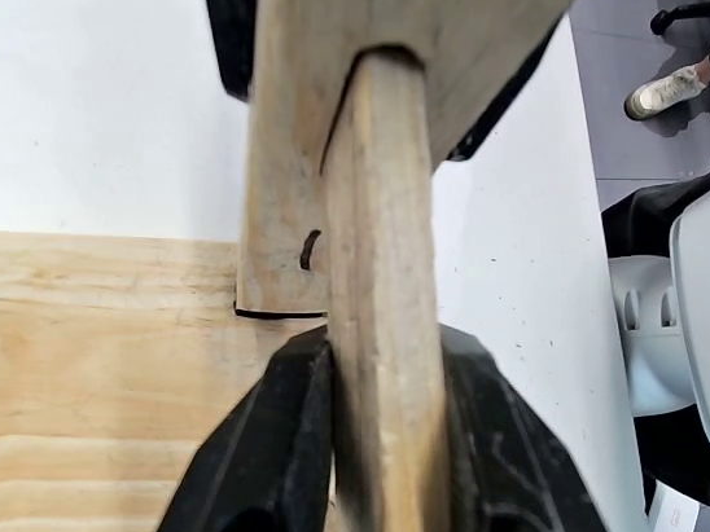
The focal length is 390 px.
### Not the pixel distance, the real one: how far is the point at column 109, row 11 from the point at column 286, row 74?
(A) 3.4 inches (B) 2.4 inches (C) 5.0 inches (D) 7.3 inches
D

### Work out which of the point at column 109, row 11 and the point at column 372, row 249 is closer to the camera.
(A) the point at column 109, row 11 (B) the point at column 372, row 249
B

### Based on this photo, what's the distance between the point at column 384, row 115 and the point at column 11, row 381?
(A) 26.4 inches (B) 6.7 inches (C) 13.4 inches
B

